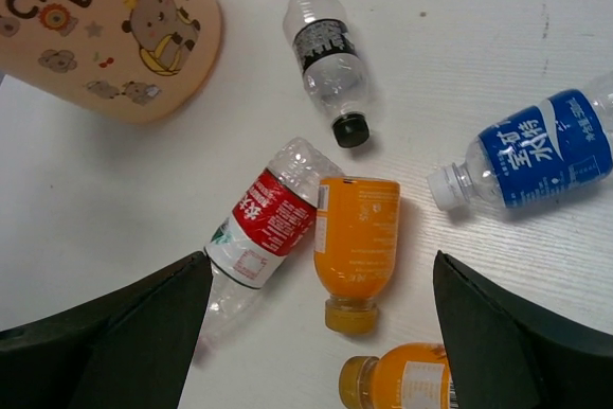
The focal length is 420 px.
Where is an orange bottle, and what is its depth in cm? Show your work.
Pixel: (358, 209)
Endpoints: (349, 334), (360, 179)
Size in the image = sqrt((360 - 349)^2 + (334 - 179)^2) = 155 px
True size ≈ 11.8 cm
Distance from the camera = focal length * true size / size in the image = 420 * 11.8 / 155 = 32.0 cm
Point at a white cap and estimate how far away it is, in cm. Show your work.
Pixel: (443, 182)
Endpoints: (439, 170), (452, 208)
Size in the image = sqrt((452 - 439)^2 + (208 - 170)^2) = 40 px
True size ≈ 2.9 cm
Distance from the camera = focal length * true size / size in the image = 420 * 2.9 / 40 = 30.4 cm
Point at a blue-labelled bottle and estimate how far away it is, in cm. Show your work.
Pixel: (561, 145)
Endpoints: (546, 99), (581, 184)
Size in the image = sqrt((581 - 546)^2 + (184 - 99)^2) = 92 px
True size ≈ 6.0 cm
Distance from the camera = focal length * true size / size in the image = 420 * 6.0 / 92 = 27.4 cm
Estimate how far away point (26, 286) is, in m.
0.54
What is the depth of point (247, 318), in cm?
39.1
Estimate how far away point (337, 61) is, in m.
0.36
